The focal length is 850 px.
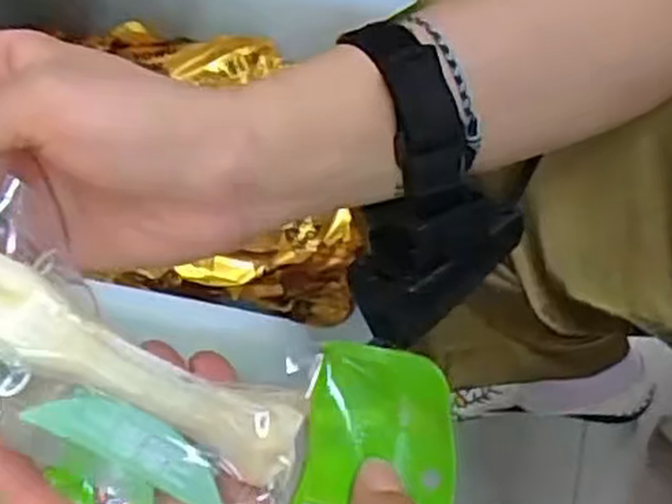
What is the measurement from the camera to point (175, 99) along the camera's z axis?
0.266 m

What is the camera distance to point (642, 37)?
0.337 m

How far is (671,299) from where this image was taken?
42.9cm

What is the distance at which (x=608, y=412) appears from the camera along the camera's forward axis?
2.337 feet

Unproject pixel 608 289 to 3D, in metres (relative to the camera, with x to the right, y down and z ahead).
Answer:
(0.143, 0.019, 0.437)

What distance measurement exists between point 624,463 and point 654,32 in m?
0.513

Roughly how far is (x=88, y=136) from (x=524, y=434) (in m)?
0.578

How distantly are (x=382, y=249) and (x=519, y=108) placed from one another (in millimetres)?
80

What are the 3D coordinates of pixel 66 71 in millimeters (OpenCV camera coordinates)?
(-77, -53, 253)

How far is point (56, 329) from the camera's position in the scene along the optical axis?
0.222m

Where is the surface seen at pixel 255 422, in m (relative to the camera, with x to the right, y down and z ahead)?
(-0.021, 0.046, 0.238)

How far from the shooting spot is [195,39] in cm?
69.1

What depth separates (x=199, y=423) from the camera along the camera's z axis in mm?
235

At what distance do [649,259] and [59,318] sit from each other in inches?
11.71

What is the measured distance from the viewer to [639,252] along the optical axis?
41.3cm

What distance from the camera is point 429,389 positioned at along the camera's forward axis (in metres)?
0.249
